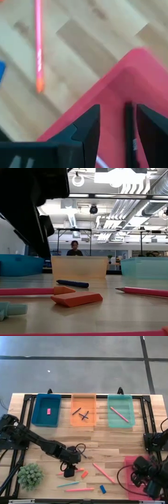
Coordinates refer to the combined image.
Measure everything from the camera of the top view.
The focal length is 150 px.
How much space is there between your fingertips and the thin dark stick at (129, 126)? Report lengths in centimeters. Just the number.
15.6
